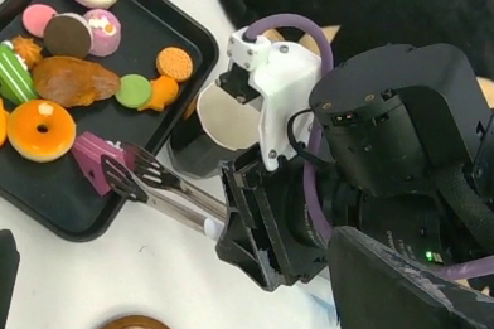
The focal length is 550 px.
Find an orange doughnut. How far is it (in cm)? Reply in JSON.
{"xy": [42, 127], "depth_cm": 57.5}
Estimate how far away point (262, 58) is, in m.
0.320
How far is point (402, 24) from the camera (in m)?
0.643
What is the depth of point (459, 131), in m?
0.229
